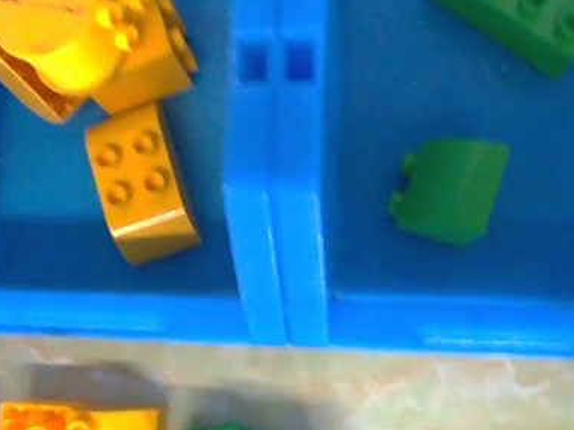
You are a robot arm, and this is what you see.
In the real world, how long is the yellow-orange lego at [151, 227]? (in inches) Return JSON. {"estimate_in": 2.4}
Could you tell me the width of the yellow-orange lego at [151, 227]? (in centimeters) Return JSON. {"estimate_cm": 3.2}
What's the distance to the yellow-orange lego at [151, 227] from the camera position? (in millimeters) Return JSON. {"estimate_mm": 233}
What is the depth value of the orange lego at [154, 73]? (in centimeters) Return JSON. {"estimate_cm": 23.1}
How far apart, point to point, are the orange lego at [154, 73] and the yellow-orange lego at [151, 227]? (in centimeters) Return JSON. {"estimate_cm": 6.1}
